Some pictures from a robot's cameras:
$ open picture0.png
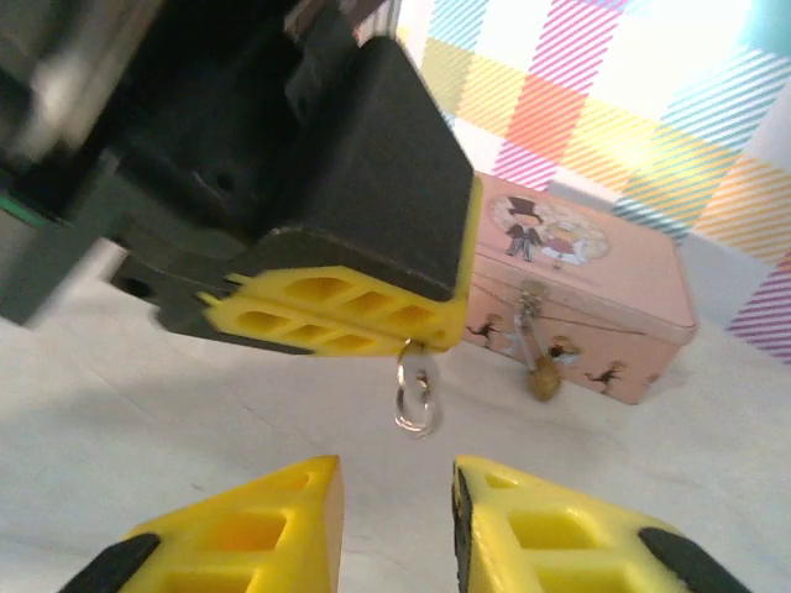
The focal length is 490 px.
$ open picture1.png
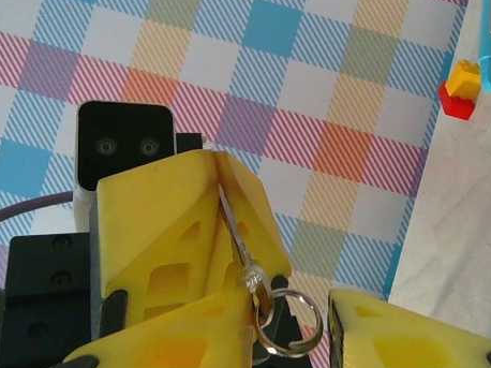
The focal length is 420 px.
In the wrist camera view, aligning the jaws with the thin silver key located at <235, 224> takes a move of 0.013 m to the left and 0.011 m up.
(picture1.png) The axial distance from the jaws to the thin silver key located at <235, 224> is 0.016 m.
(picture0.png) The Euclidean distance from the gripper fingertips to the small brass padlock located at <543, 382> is 0.311 m.
